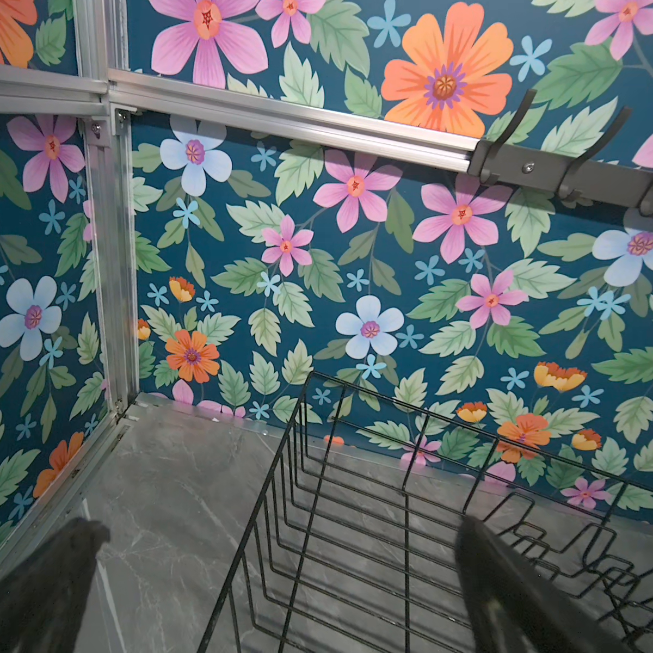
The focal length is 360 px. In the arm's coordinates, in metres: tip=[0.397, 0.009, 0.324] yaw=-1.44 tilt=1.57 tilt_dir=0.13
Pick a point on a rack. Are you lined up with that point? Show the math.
Rack: pixel (343, 572)
Spot straight below the gripper: below the picture
Gap right in the picture ≈ 0.130 m
Gap up in the picture ≈ 0.182 m
Picture right, in the arm's axes = (cos(yaw), sin(yaw)) = (cos(-1.44), sin(-1.44)) = (0.130, -0.991)
Picture up, in the arm's axes = (-sin(yaw), cos(yaw)) = (0.991, 0.130)
Move = gap right · picture right + gap up · picture up = 0.130 · (0.130, -0.991) + 0.182 · (0.991, 0.130) = (0.197, -0.105) m
Target = tip + move = (0.397, 0.009) + (0.197, -0.105) = (0.594, -0.096) m
Distance to move = √(0.197² + (-0.105)²) = 0.223 m
Lined up (within 0.02 m)? 0.223 ≥ 0.02, so no
